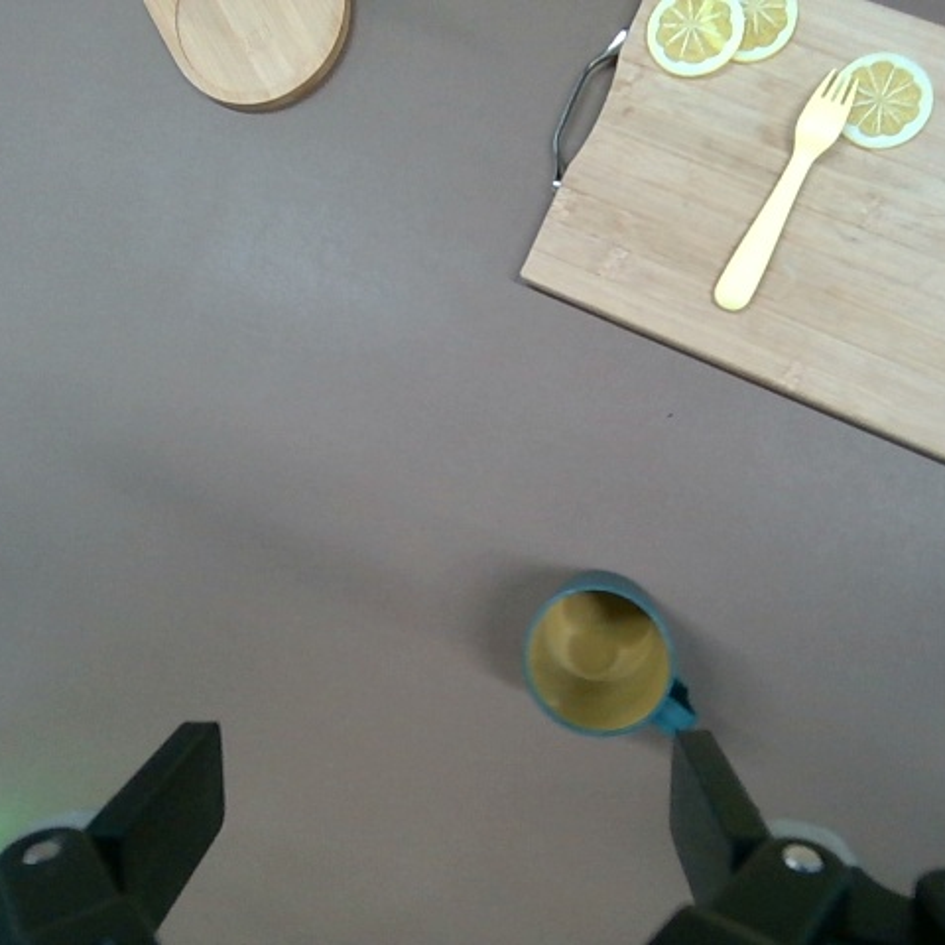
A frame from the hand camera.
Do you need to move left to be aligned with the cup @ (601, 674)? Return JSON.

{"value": false}

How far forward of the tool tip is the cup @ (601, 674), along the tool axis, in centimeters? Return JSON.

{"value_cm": 32.0}

